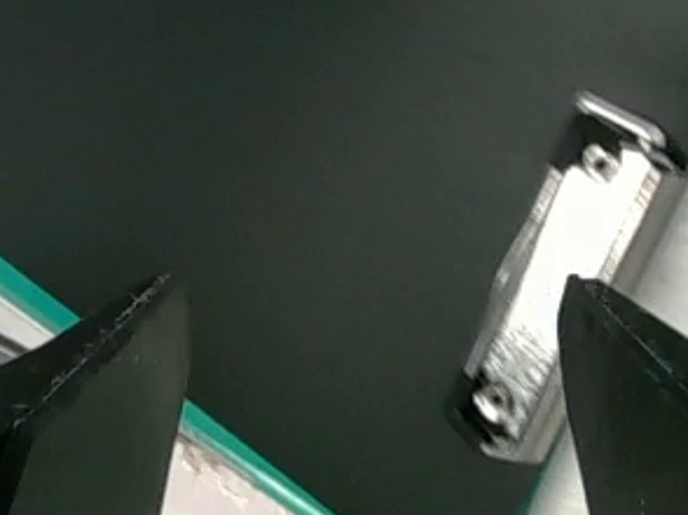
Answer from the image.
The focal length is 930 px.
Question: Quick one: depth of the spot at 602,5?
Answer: Approx. 22cm.

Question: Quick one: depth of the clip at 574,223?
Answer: Approx. 24cm.

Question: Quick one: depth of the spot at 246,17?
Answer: Approx. 27cm.

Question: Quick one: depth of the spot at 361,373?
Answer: Approx. 29cm.

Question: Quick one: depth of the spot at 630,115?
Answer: Approx. 22cm.

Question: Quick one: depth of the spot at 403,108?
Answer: Approx. 25cm.

